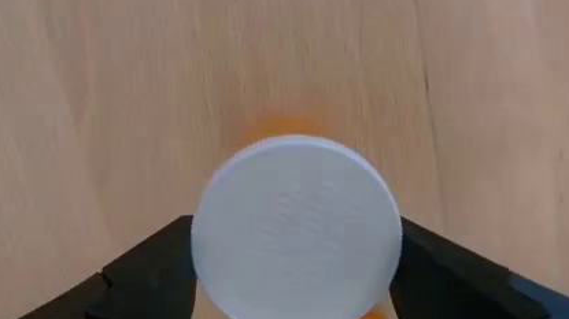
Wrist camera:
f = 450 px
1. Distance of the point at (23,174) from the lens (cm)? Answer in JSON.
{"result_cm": 16.5}
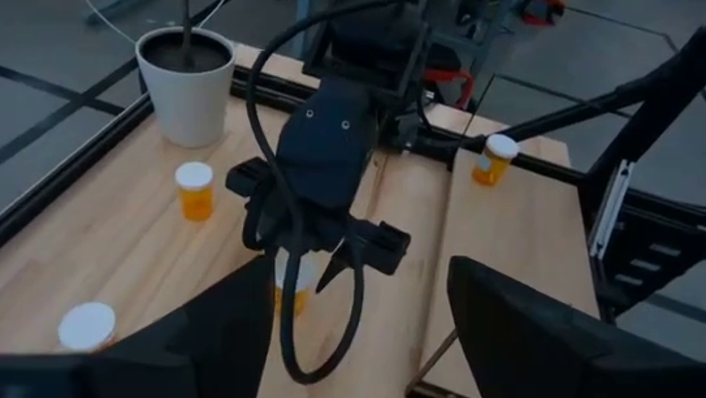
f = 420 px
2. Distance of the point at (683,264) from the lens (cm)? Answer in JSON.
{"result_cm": 74.3}
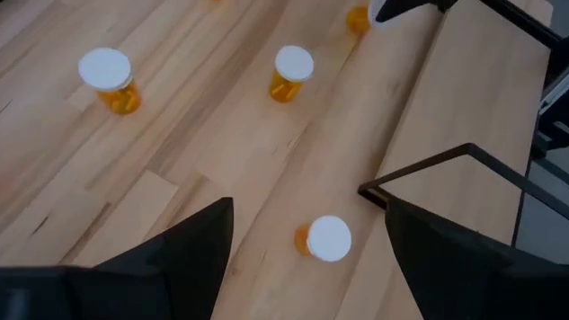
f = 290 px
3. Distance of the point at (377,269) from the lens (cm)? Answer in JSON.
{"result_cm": 36.4}
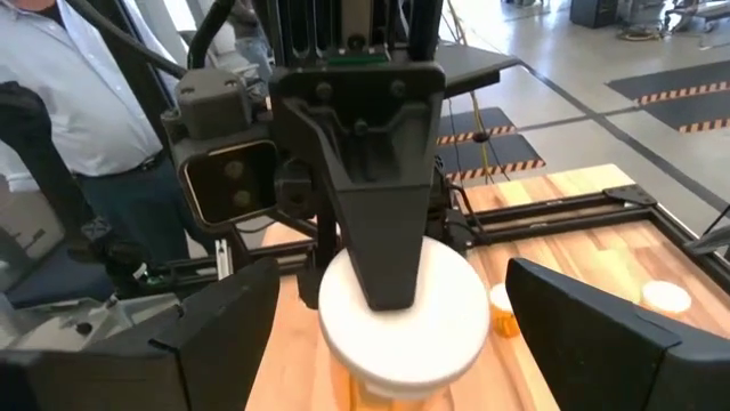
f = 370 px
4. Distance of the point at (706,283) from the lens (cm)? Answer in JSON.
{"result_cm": 51.4}
